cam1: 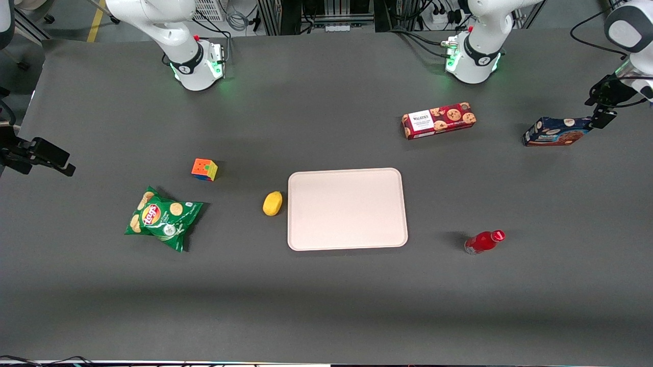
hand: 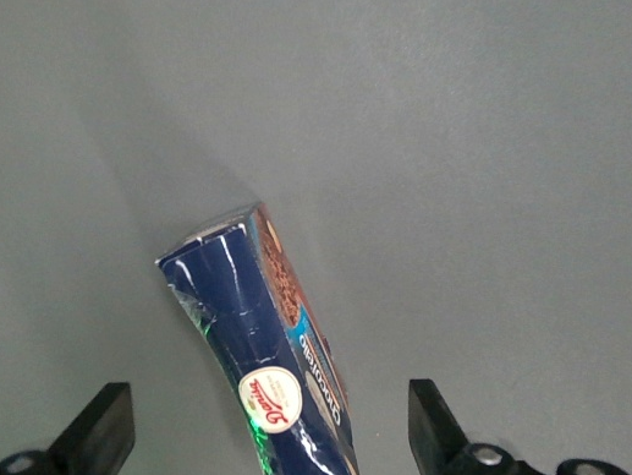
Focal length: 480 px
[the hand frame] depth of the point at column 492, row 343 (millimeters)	353
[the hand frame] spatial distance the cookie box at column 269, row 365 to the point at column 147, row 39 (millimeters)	223
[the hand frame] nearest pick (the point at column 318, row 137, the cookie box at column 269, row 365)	cookie box at column 269, row 365
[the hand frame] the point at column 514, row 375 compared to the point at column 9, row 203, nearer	point at column 9, row 203
